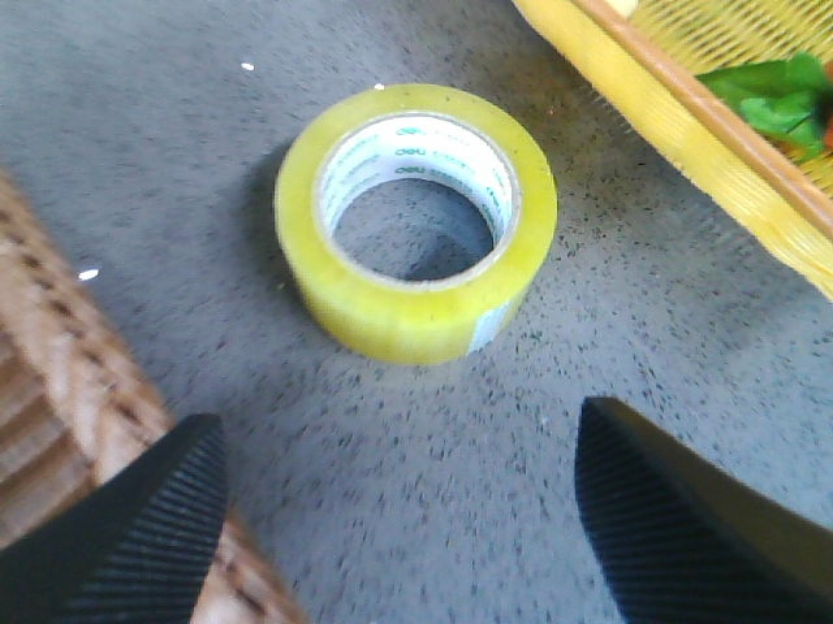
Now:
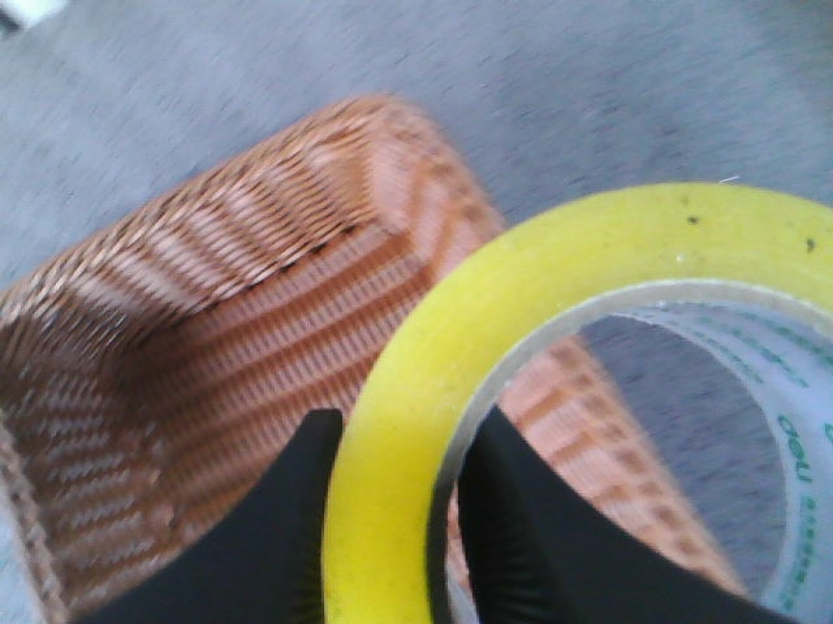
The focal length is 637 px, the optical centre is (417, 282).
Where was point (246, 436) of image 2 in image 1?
out of view
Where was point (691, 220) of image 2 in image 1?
moved
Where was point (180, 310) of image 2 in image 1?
out of view
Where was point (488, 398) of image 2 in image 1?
moved
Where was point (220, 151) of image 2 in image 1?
out of view
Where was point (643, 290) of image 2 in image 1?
moved
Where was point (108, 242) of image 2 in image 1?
out of view
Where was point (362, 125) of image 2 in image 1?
out of view
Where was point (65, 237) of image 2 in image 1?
out of view
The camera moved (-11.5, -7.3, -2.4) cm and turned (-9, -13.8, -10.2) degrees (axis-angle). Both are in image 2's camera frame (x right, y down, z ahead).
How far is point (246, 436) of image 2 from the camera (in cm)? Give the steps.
Match in image 1: out of view, so can't triangulate
Depth ≈ 32.5 cm
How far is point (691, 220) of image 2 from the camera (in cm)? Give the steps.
Match in image 1: it moved, so can't triangulate
Depth ≈ 8.7 cm
